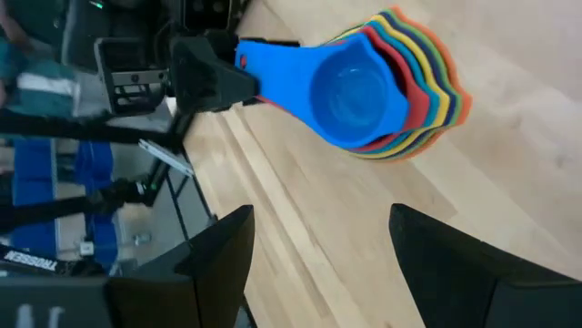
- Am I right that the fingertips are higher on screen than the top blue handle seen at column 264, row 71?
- no
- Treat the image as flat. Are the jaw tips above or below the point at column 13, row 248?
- above
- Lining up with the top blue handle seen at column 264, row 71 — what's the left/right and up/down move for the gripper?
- left by 1.2 inches; up by 1.8 inches
